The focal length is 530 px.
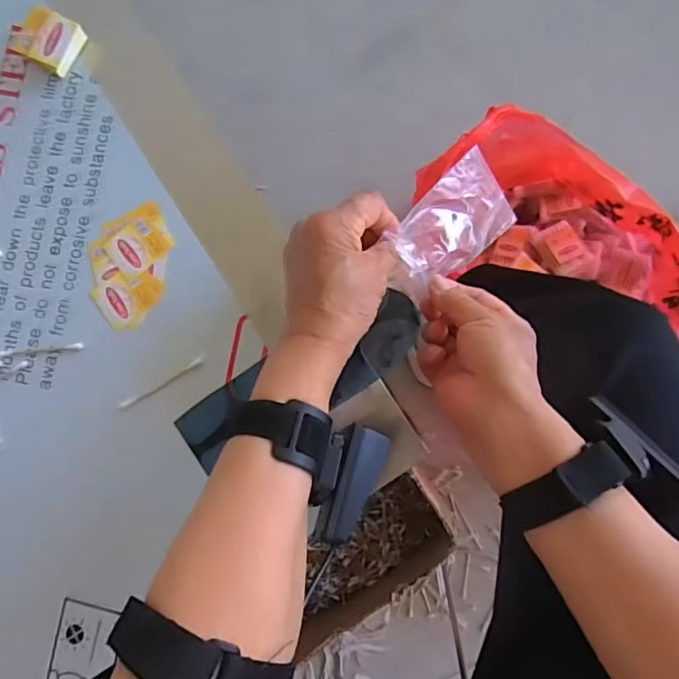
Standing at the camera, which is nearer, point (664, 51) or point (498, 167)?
point (498, 167)

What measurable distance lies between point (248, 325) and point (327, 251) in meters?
0.111

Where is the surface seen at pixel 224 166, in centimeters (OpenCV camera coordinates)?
(-8.9, -13.3, 41.1)

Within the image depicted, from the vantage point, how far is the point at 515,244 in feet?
2.533

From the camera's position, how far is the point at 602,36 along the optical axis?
0.843m

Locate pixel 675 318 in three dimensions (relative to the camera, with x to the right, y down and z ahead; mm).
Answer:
(397, -25, 629)

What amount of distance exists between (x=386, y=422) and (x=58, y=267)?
28.6cm

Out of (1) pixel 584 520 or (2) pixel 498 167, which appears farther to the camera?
(2) pixel 498 167

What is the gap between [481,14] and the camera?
90.7 cm

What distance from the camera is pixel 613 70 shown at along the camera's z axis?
0.850 meters

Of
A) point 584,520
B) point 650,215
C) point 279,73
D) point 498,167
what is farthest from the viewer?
point 279,73

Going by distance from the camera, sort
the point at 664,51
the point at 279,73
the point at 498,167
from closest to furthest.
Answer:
the point at 498,167 < the point at 664,51 < the point at 279,73

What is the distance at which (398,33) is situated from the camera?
0.945 metres

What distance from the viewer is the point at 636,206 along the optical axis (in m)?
0.610

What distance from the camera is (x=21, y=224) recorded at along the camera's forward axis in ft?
1.406

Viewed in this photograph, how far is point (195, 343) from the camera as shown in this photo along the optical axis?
0.407 metres

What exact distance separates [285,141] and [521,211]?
45.8 cm

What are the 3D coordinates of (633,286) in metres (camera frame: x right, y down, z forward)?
(0.395, -0.072, 0.715)

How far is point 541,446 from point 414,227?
171mm

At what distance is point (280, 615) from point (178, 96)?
0.363 m

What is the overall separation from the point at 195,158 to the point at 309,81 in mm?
663

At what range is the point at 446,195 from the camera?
37.4 cm
